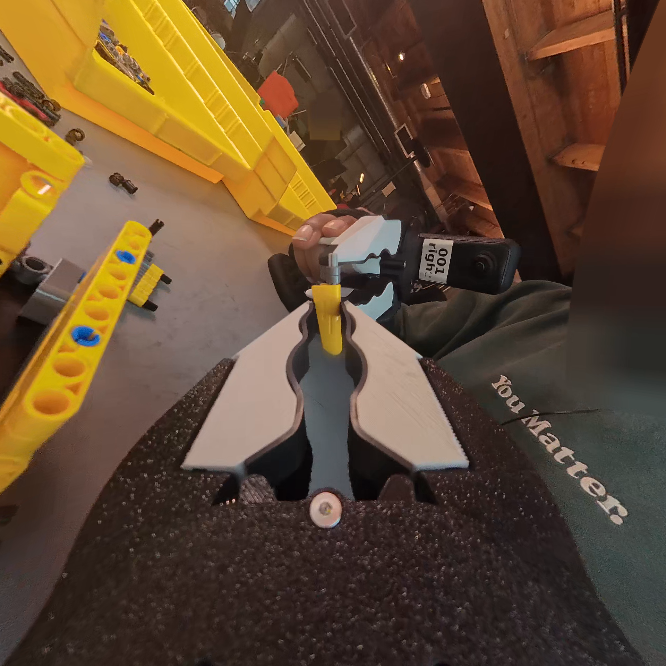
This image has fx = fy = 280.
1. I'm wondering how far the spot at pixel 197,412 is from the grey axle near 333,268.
9.3 cm
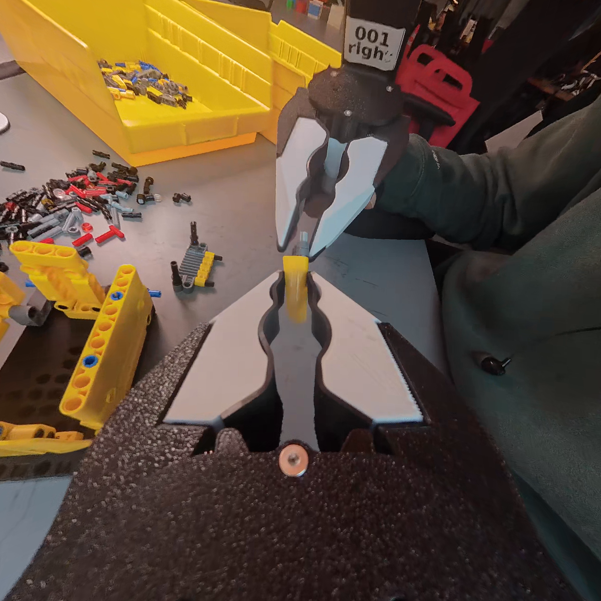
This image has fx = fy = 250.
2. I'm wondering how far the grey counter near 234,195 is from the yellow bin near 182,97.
24.2 cm
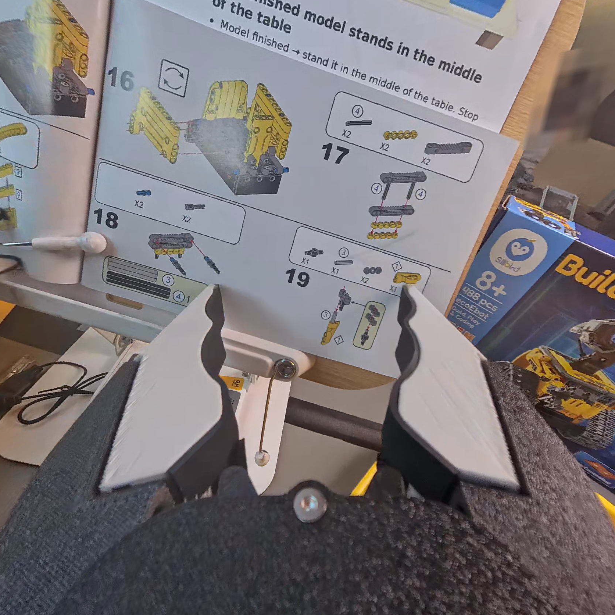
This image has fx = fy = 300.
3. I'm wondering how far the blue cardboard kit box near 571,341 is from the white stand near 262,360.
31.6 cm
